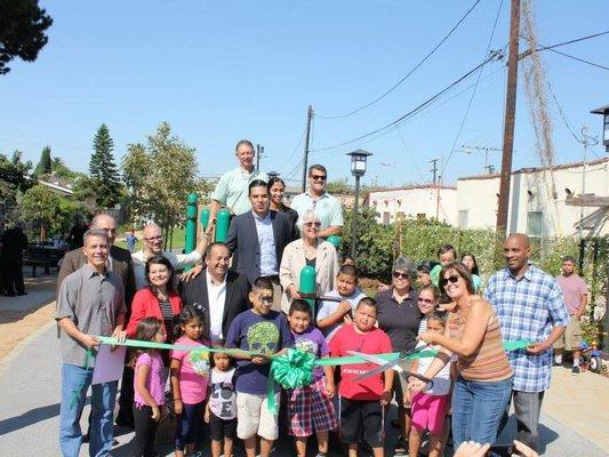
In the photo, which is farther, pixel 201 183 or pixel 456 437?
pixel 201 183

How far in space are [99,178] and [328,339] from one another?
73113mm

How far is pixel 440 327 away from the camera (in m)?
5.48

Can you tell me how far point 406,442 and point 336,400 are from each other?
935mm

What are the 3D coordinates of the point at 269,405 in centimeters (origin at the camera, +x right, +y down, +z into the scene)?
(-29, 142, 508)

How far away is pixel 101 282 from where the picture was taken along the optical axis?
185 inches

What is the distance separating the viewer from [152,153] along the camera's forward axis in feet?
91.1

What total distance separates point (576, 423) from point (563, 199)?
1040cm

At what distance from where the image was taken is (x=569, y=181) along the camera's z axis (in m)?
16.2

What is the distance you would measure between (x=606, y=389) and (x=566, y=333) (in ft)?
4.01

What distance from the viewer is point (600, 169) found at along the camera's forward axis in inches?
610

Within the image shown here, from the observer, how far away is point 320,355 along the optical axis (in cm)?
519

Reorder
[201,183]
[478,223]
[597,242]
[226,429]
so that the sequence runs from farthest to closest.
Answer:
[201,183] > [478,223] > [597,242] > [226,429]

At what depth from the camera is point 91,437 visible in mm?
4839

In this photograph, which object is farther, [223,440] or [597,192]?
[597,192]

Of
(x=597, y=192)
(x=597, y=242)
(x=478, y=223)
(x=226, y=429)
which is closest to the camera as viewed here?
(x=226, y=429)

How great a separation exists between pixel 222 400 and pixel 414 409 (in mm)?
1615

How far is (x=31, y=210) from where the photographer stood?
3328 centimetres

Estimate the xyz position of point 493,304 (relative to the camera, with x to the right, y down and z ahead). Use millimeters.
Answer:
(1610, 649, 5387)

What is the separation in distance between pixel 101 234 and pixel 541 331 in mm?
3568

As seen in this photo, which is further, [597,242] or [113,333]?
[597,242]

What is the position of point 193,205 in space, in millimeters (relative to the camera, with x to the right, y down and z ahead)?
(-1413, -298, 8053)

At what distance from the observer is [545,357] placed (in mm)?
5147
